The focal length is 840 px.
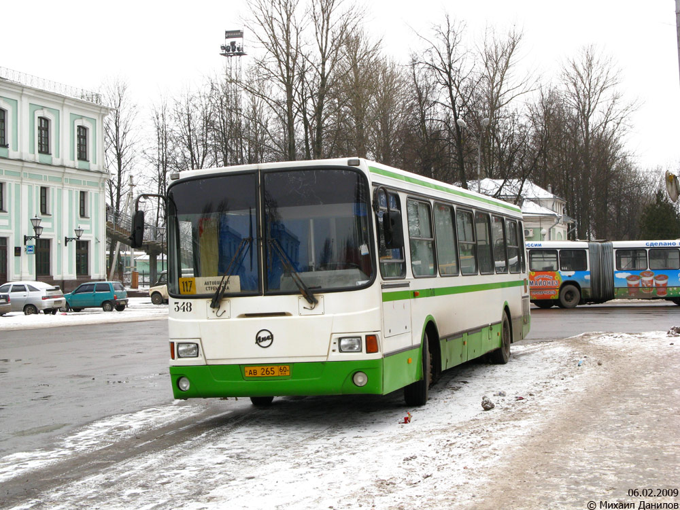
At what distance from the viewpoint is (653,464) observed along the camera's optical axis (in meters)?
6.52

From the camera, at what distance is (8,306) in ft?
120

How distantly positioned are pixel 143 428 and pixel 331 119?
30.3 meters

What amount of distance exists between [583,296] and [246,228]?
95.2 feet

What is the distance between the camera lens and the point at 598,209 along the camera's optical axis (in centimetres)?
6806

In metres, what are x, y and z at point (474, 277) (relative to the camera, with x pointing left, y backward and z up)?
(-2.02, -12.55, -0.33)

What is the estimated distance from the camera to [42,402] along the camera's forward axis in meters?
11.7

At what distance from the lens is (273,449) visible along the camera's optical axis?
777 cm

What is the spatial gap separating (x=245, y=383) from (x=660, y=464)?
4.06m

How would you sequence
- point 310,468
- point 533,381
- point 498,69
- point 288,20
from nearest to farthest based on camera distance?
point 310,468
point 533,381
point 288,20
point 498,69

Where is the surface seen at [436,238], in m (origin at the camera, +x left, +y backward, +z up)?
(-1.25, -10.85, 0.22)

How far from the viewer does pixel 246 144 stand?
40594mm

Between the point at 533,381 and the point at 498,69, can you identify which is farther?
the point at 498,69

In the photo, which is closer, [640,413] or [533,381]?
[640,413]

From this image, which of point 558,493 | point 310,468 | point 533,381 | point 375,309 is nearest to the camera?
point 558,493

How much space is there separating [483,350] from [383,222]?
4.87 meters

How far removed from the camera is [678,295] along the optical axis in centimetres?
3525

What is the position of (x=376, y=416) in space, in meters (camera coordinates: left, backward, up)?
(-0.41, -9.47, -1.82)

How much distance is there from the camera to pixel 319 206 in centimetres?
870

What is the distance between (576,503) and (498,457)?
145 cm

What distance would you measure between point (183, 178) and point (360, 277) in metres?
2.31

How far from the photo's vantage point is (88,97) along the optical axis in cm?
5759

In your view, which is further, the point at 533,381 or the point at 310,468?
the point at 533,381
